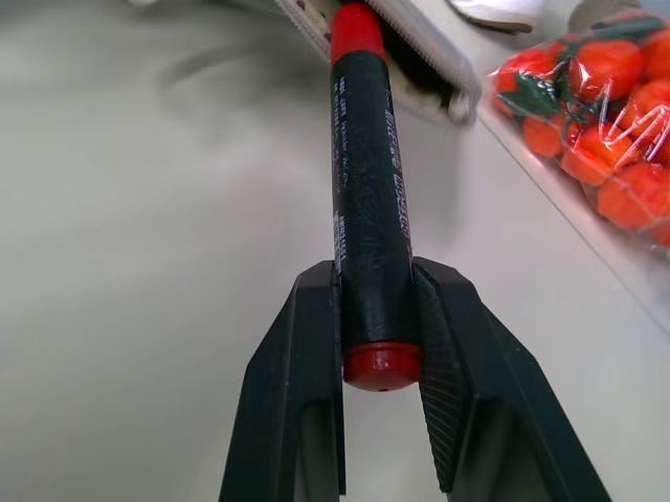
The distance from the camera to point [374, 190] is 9.7 centimetres.
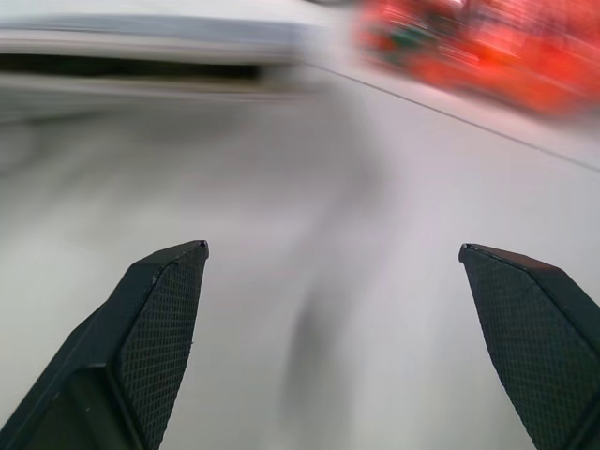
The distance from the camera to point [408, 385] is 12.4 centimetres.
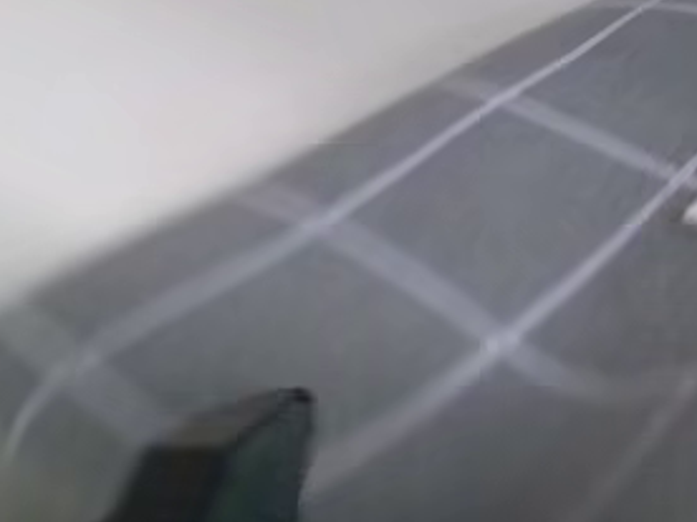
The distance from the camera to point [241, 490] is 7.7 centimetres.
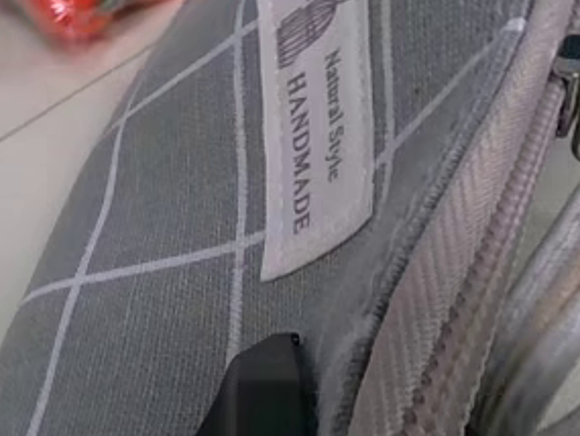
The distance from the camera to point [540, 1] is 9.2 centimetres.
